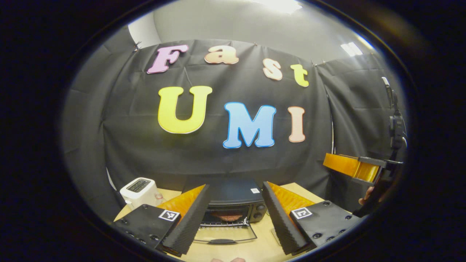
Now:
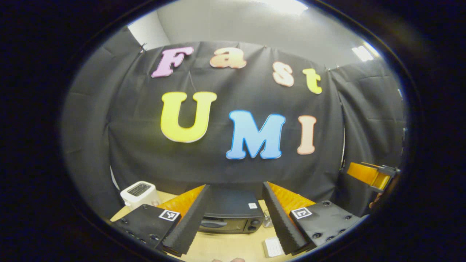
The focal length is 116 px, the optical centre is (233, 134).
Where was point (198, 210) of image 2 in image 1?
on the gripper
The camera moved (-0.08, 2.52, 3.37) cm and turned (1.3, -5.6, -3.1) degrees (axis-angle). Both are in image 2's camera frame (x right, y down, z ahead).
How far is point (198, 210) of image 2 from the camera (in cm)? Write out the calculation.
In image 1: it moves with the camera, so can't triangulate
Depth: about 8.9 cm
